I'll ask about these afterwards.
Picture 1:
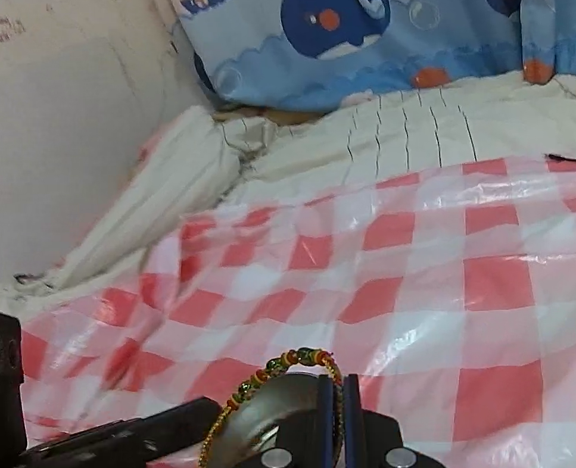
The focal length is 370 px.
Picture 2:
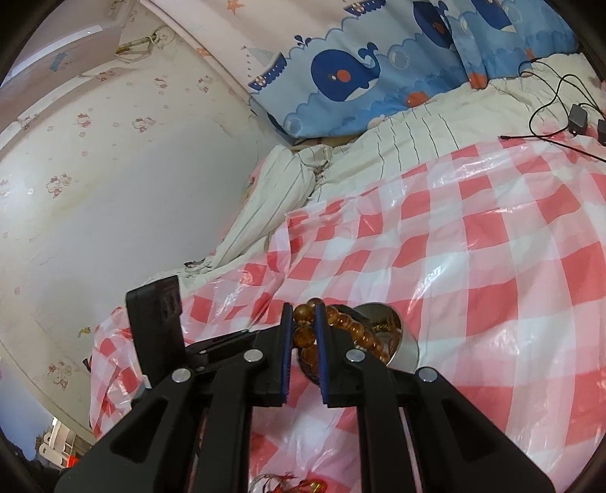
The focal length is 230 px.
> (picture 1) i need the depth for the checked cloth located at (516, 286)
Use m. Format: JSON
{"answer_m": 0.243}
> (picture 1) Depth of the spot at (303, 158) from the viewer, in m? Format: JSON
{"answer_m": 0.726}
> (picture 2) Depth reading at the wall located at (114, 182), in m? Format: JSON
{"answer_m": 0.740}
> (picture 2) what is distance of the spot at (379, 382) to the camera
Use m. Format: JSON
{"answer_m": 0.063}
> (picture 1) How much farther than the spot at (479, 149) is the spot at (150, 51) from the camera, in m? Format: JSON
{"answer_m": 0.582}
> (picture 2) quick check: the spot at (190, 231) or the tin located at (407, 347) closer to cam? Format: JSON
{"answer": "tin located at (407, 347)"}
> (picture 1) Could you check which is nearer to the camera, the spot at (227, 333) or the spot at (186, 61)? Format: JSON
{"answer": "spot at (227, 333)"}
